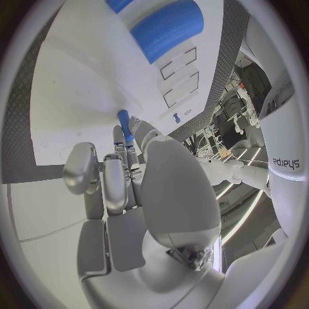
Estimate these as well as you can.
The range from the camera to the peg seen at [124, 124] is 122 millimetres.
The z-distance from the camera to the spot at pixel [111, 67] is 68 millimetres.
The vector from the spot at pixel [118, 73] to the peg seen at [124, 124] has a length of 58 millimetres.
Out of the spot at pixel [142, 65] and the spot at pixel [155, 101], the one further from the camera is the spot at pixel [155, 101].
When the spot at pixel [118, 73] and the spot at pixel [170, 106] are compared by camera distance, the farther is the spot at pixel [170, 106].
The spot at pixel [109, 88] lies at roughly 88 millimetres from the camera.
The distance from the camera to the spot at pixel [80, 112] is 88 millimetres.
